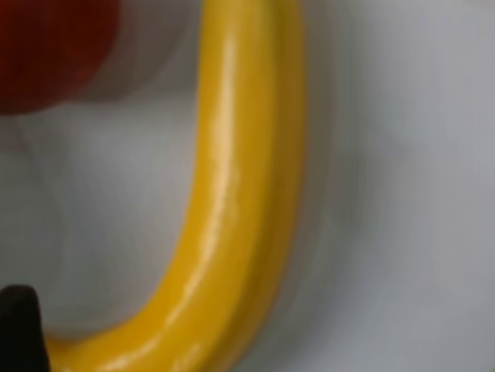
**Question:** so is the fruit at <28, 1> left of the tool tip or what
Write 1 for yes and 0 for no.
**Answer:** 1

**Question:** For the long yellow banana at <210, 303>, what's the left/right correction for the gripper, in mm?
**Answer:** It comes to 21 mm to the left.

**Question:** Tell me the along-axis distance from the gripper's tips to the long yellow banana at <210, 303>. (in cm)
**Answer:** 6.3 cm.

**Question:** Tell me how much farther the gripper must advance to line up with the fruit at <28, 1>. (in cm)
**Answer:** 7.9 cm more.

